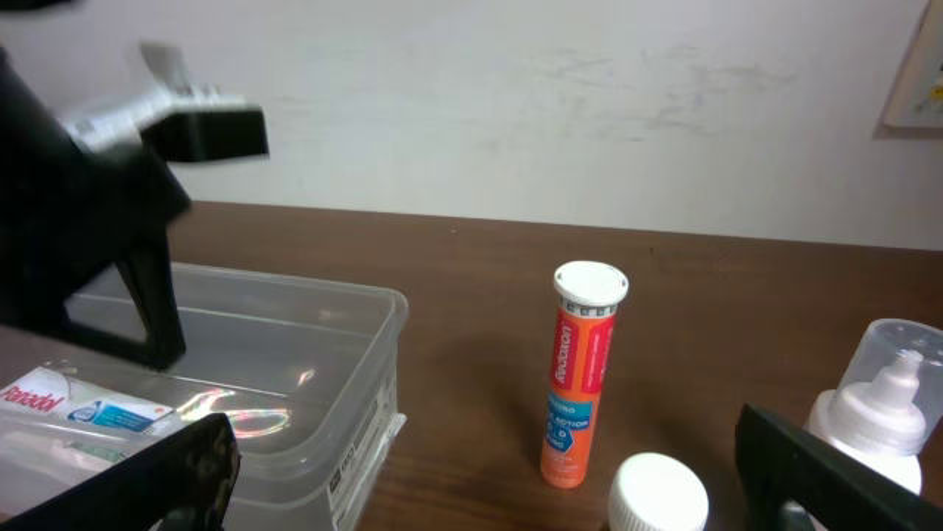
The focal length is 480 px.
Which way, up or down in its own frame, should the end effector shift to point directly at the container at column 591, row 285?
down
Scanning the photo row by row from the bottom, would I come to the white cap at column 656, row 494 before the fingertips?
yes
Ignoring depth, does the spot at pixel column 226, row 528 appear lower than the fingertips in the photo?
yes
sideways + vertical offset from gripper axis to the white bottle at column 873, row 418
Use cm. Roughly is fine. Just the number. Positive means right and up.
15, -6
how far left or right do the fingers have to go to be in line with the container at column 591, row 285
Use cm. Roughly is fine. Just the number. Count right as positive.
6
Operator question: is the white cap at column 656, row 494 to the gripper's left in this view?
no
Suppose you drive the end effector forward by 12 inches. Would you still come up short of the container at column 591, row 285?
no
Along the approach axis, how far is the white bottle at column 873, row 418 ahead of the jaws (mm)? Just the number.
69
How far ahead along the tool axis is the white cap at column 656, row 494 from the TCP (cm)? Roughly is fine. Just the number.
4
